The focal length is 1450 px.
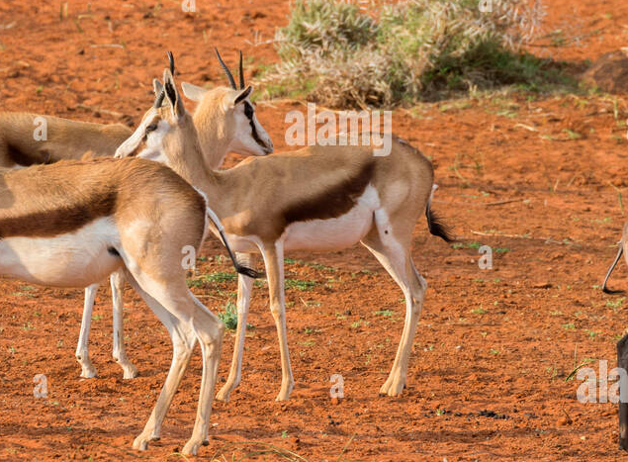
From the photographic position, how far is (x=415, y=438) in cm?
761

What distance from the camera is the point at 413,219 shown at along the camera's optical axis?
342 inches

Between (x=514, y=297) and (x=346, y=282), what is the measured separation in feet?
4.01

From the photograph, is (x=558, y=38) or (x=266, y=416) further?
(x=558, y=38)

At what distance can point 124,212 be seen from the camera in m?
7.05

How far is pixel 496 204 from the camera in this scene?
12.1 metres

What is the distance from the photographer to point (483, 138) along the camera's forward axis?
13631 mm

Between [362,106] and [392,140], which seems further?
[362,106]

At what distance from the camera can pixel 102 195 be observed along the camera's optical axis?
279 inches

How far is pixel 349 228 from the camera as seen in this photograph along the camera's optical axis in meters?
8.39

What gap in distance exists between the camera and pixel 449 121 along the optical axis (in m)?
14.0

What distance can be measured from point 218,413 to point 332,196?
4.57 feet

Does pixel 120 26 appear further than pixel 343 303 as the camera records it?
Yes

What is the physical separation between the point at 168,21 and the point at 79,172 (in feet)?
29.8

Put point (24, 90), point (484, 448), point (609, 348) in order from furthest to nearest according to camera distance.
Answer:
point (24, 90) > point (609, 348) > point (484, 448)

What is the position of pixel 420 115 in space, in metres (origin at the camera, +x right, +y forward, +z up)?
(1.05, 14.10, 1.13)

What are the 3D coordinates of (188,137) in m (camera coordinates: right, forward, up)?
(-0.72, 8.34, 0.54)

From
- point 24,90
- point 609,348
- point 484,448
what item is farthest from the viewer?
point 24,90

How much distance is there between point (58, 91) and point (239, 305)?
6.31 meters

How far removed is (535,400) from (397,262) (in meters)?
1.17

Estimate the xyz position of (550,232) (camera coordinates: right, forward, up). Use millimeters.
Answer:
(1870, 11417, -15)

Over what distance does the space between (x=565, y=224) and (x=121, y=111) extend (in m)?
4.47

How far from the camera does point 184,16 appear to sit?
16.2 meters
